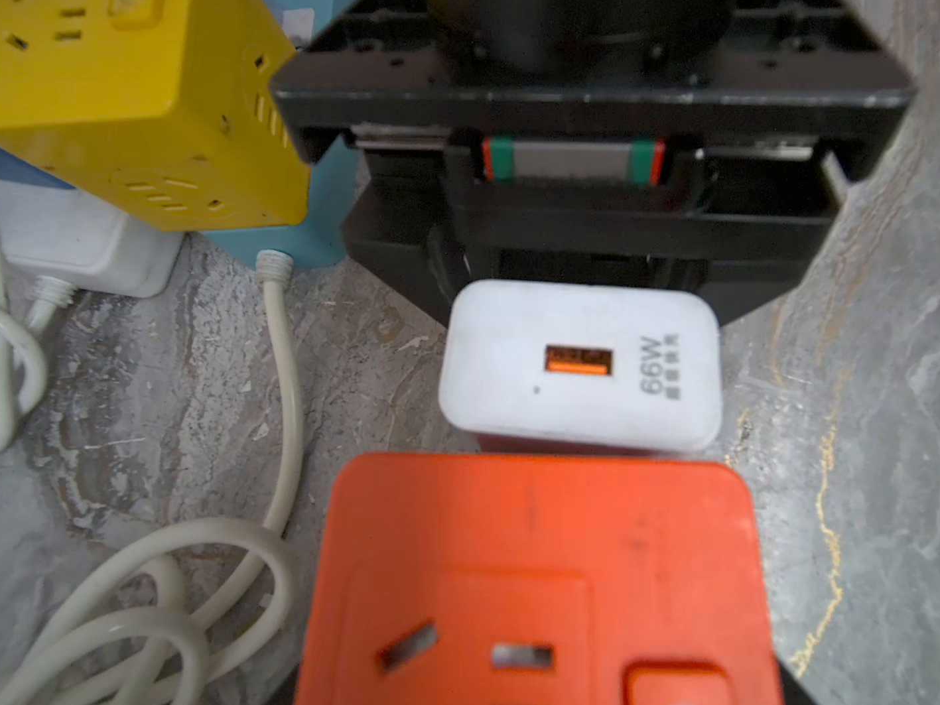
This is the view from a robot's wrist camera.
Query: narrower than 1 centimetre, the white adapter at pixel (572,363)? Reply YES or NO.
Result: NO.
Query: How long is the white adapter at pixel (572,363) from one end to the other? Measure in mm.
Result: close to 47 millimetres
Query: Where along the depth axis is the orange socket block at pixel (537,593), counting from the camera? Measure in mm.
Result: Estimated at 56 millimetres.
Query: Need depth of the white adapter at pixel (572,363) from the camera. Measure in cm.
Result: That's 7.5 centimetres.
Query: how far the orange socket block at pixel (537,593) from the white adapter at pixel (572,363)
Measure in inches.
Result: I get 1.3 inches.
